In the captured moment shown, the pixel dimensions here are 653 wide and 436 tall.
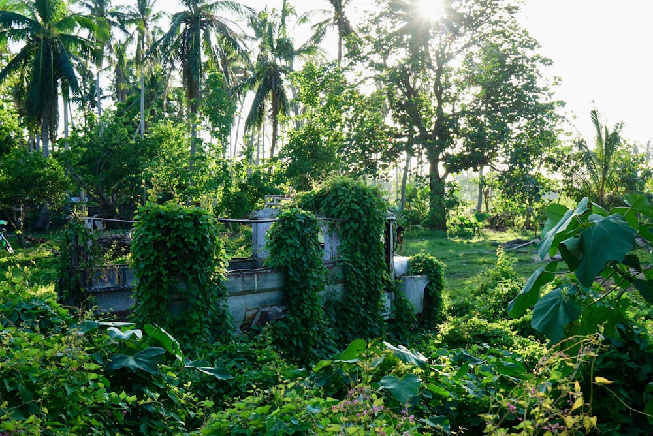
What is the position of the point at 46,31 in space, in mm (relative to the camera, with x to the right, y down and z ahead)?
(-13486, -9017, 25875)

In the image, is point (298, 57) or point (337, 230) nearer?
point (337, 230)

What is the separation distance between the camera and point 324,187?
10.1 m

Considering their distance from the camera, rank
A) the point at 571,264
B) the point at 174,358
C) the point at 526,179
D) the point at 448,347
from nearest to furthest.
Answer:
the point at 571,264 < the point at 174,358 < the point at 448,347 < the point at 526,179

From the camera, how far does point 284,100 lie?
33.0m

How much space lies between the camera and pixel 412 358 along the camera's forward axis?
3740 millimetres

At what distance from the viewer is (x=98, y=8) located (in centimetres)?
3534

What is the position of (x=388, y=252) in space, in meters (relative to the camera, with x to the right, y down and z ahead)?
(1.24, 0.69, 10.66)

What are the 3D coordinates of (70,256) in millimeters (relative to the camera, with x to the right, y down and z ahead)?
(-3335, 498, 7004)

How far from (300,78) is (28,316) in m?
22.8

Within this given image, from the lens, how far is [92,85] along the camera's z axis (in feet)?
140

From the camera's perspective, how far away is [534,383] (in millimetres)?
2607

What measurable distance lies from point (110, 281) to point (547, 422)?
21.8 feet

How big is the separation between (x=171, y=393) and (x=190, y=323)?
350 cm

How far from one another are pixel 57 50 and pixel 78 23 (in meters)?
1.74

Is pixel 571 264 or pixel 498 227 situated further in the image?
pixel 498 227

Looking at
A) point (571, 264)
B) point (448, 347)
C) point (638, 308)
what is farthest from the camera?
point (448, 347)

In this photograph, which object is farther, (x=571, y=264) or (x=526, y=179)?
(x=526, y=179)

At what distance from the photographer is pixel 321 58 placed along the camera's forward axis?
115 feet

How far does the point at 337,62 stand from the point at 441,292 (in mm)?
16713

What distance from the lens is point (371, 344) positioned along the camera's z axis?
364 centimetres

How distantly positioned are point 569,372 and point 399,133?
23.8 m

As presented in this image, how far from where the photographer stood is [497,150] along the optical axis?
25.1m
